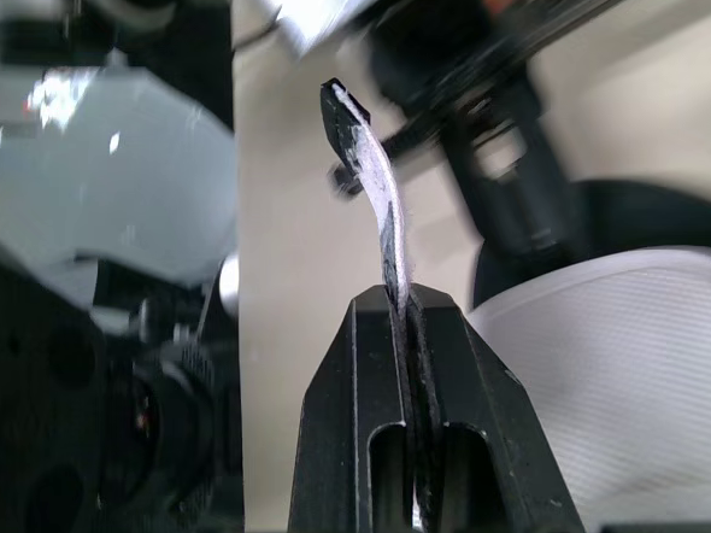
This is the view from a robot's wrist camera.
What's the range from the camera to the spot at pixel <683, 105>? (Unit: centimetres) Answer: The estimated depth of the spot at pixel <683, 105> from the camera is 16 centimetres.
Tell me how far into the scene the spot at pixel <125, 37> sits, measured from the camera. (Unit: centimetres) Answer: The range from the camera to the spot at pixel <125, 37> is 25 centimetres.
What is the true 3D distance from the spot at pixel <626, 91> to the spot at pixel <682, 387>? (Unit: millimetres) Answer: The spot at pixel <626, 91> and the spot at pixel <682, 387> are 108 millimetres apart.
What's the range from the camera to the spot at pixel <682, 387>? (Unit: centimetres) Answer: In this image, the depth of the spot at pixel <682, 387> is roughly 14 centimetres.
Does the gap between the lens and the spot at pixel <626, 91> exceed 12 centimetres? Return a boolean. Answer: True
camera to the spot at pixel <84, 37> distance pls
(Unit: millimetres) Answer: In camera coordinates, the spot at pixel <84, 37> has a depth of 236 millimetres.
